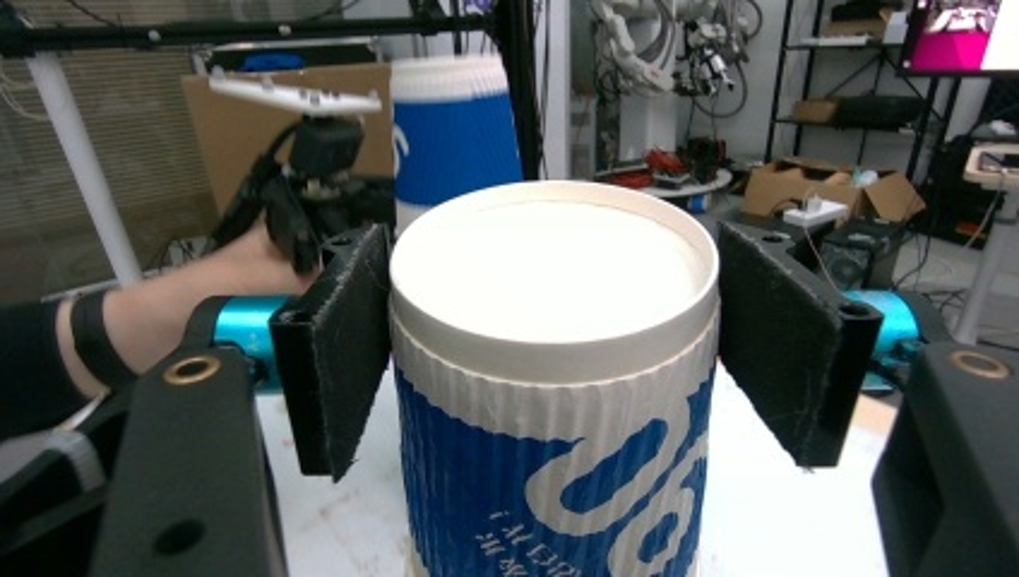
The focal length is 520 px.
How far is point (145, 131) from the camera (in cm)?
206.3
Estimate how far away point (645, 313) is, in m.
0.079
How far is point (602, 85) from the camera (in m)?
3.250
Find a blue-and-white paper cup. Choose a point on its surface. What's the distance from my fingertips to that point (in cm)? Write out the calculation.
Where the fingertips would meet: at (550, 318), depth ≈ 11.2 cm
Blue-and-white paper cup: at (455, 133), depth ≈ 25.3 cm
Ahead = object depth - fingertip depth = 25.3 - 11.2 = 14.1 cm
Right of the fingertips ≈ -3.5 cm
Down from the fingertips ≈ -8.1 cm
Straight-line distance = √(ahead² + right² + down²) = √(14.1² + (-3.5)² + (-8.1)²) = 16.6 cm
